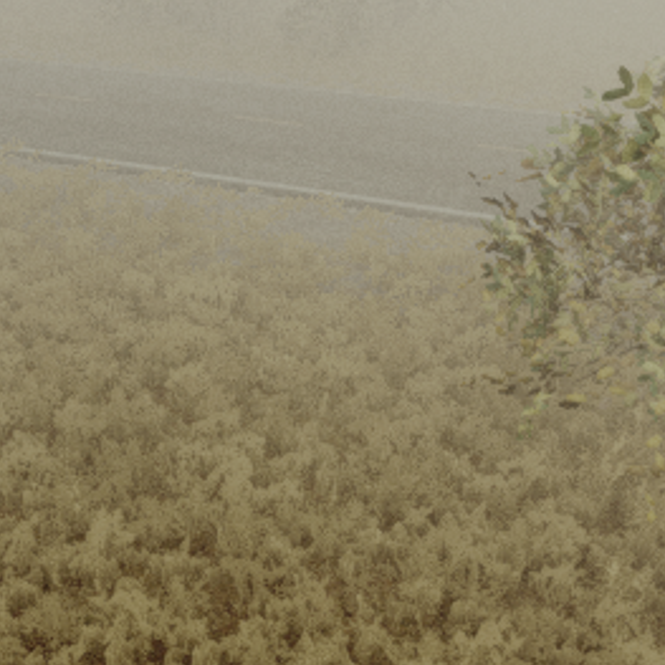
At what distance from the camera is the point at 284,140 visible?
62.3 feet

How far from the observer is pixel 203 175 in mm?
17214

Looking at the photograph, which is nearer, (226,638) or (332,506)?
(226,638)

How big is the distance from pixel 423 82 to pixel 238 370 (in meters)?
16.2

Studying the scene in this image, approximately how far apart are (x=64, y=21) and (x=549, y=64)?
16695 mm

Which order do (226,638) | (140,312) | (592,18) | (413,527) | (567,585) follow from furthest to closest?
(592,18) → (140,312) → (413,527) → (567,585) → (226,638)

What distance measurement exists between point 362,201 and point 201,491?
883cm

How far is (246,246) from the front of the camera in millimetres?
14206

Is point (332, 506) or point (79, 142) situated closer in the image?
point (332, 506)

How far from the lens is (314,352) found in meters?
11.3

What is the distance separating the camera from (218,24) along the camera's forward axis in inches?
1087

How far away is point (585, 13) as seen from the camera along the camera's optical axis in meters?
33.2

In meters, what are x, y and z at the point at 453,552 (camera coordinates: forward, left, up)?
(7.89, -1.16, -2.18)

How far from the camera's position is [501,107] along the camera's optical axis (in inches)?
891

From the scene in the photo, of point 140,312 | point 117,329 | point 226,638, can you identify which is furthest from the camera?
point 140,312

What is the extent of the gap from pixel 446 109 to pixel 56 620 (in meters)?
17.5

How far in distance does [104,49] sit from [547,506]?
22636mm

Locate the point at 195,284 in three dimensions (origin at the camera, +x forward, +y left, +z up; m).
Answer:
(12.48, 2.15, 0.70)

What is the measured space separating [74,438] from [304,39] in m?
21.8

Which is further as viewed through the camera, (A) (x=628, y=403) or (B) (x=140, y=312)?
(B) (x=140, y=312)

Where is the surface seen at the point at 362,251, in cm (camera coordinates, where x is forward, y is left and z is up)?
(1394, -44, 128)

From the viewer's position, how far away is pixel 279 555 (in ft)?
26.7

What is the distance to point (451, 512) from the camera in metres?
9.02
